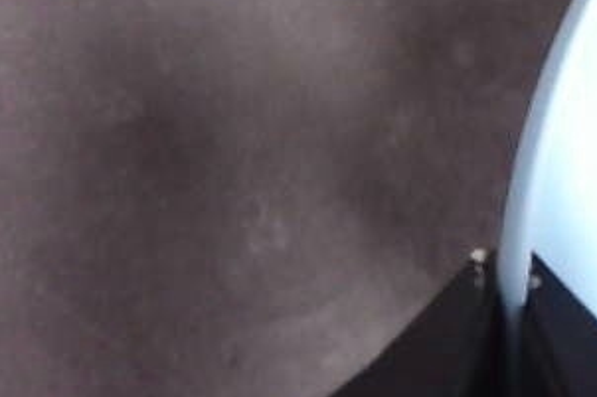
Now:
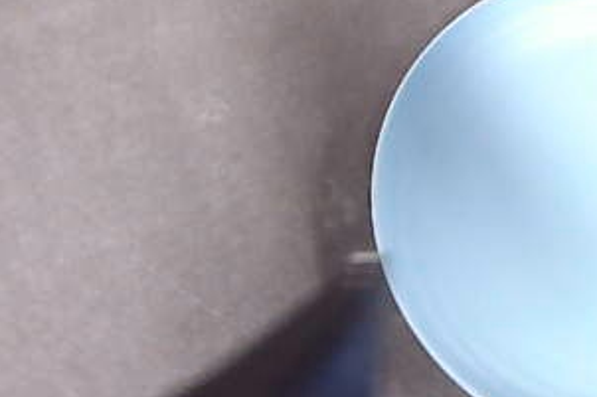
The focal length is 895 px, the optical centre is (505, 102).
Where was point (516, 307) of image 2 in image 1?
hidden
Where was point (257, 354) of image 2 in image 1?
on the gripper
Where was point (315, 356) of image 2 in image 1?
on the gripper
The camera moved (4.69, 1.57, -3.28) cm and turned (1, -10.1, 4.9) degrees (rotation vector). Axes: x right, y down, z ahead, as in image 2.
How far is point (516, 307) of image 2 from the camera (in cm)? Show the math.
Match in image 1: hidden, so can't triangulate
Depth by eye ~ 35.3 cm
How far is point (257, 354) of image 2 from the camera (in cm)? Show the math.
Match in image 1: it moves with the camera, so can't triangulate
Depth by eye ~ 9.8 cm
